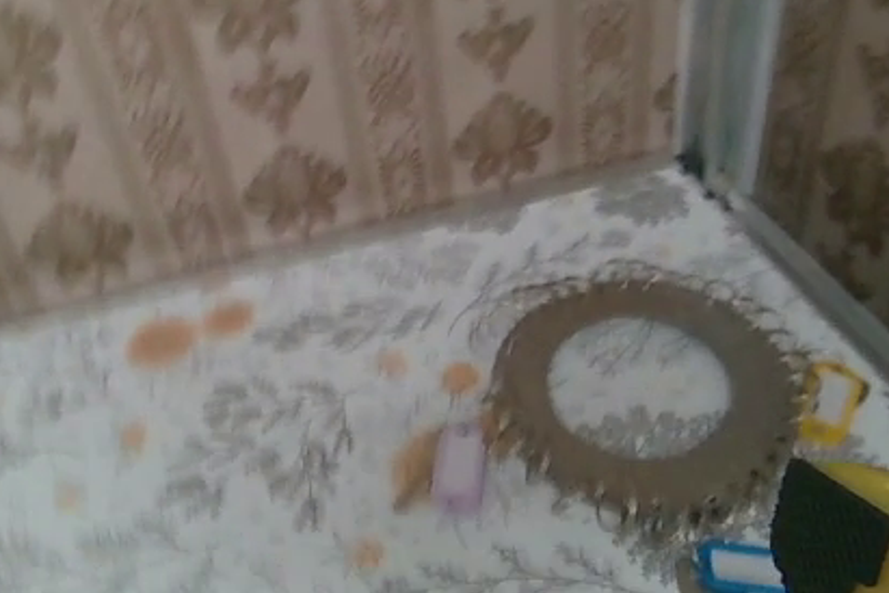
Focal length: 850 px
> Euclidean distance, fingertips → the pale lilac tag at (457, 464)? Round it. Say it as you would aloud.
twelve inches
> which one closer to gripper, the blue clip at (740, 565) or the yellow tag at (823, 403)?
the blue clip
